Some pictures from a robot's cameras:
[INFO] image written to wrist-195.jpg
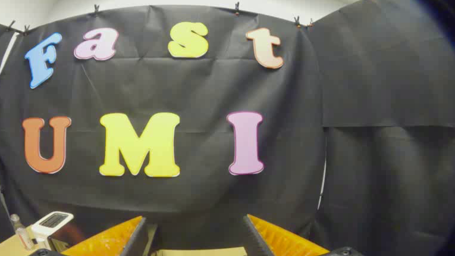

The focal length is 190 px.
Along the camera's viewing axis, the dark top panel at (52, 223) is 15.6 in out.
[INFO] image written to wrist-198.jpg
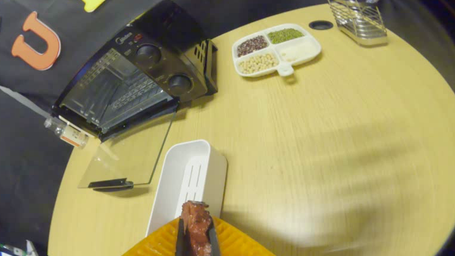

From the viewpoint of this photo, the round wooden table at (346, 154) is 7.1 in away.
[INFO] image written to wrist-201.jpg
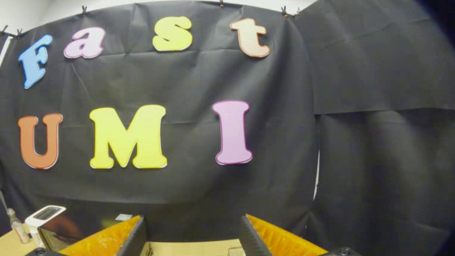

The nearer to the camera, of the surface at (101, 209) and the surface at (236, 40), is the surface at (101, 209).
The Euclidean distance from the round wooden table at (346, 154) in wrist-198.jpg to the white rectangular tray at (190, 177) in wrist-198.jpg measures 7.7 in.
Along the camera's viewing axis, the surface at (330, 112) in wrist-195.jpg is 34.3 in out.
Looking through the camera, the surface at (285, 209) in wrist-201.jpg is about 32.4 in away.
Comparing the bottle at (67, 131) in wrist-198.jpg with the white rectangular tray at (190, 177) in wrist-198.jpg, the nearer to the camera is the white rectangular tray.
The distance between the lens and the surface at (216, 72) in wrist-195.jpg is 33.4 in.
